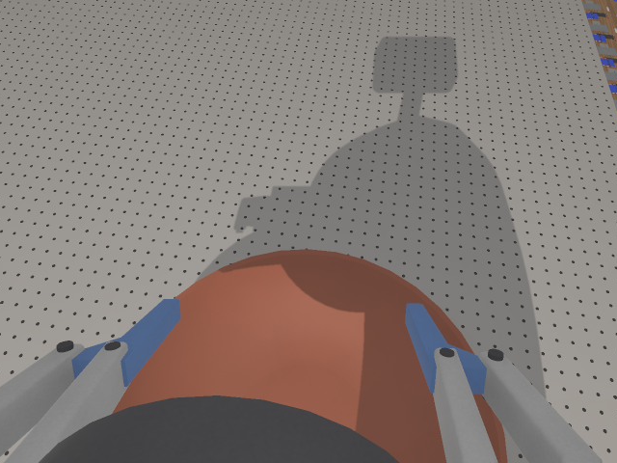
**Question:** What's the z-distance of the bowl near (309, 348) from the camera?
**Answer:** About 233 mm.

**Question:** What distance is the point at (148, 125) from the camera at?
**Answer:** Looks like 333 mm.

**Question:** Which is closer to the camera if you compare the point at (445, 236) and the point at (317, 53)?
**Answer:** The point at (445, 236), it seems.

